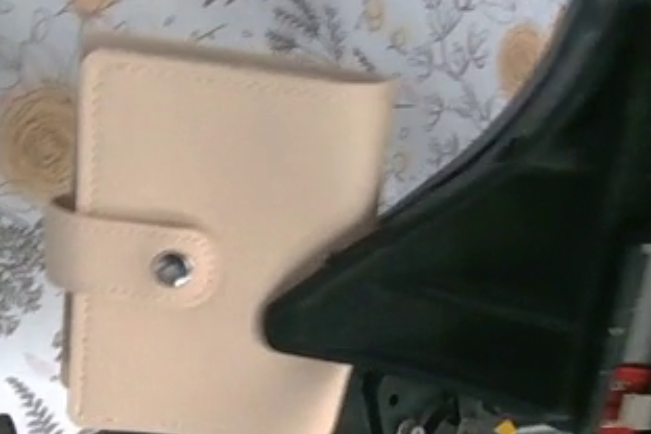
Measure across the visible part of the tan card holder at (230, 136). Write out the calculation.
True span ≈ 7.1 cm
Edge pixels: (44, 219), (318, 263)
Span in pixels = √((318 − 44)² + (263 − 219)²) = 278 px
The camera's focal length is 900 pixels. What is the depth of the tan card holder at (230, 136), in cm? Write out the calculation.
Distance = focal length × true span ÷ span in pixels = 900 × 7.1 ÷ 278 = 23.0 cm
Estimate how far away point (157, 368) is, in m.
0.244
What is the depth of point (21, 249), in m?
0.312
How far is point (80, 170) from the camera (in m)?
0.223
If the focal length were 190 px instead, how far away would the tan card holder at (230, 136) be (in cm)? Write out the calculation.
Distance = focal length × true span ÷ span in pixels = 190 × 7.1 ÷ 278 = 4.9 cm
